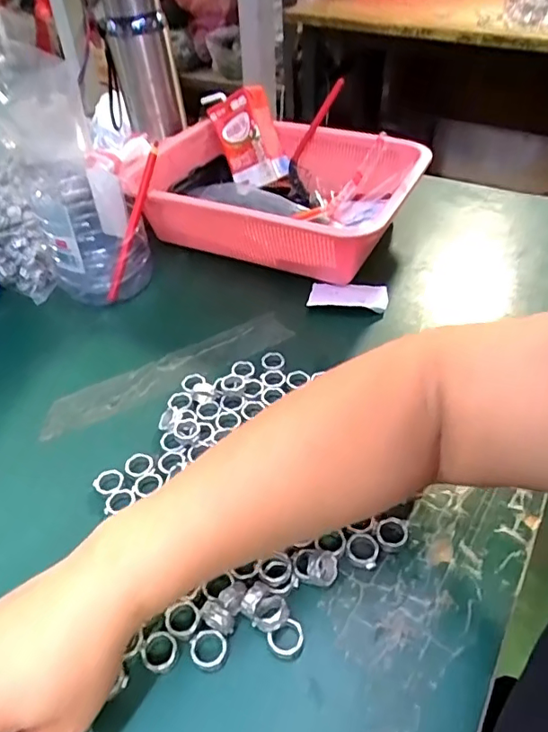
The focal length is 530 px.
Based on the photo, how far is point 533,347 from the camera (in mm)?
251

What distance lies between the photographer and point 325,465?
27.1cm

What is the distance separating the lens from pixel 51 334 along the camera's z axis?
51.7 centimetres

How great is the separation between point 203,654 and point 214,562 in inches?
2.81

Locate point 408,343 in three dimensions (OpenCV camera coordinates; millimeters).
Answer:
(77, -13, 306)

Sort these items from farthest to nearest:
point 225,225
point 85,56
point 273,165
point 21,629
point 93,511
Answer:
point 85,56 → point 273,165 → point 225,225 → point 93,511 → point 21,629

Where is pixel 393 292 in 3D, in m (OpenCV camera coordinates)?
(0.121, -0.075, 0.544)

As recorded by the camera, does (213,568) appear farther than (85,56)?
No

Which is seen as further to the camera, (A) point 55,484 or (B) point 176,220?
(B) point 176,220

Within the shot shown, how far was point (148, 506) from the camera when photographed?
272 millimetres

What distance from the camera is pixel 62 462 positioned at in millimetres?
404

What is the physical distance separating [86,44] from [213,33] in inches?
36.75

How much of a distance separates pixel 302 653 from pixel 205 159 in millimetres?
538

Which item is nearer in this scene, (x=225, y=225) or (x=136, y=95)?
(x=225, y=225)

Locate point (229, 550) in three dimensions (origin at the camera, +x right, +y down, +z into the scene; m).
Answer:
(-0.022, 0.092, 0.267)

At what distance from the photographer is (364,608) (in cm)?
31.6

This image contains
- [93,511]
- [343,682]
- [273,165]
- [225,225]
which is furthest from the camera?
[273,165]

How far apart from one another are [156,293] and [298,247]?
15.6 cm

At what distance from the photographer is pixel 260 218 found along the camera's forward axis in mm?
496

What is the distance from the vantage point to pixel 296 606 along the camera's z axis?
31.7cm

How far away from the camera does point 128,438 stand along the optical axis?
0.414m

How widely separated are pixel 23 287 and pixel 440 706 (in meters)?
0.517

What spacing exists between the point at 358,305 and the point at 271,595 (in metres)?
0.285
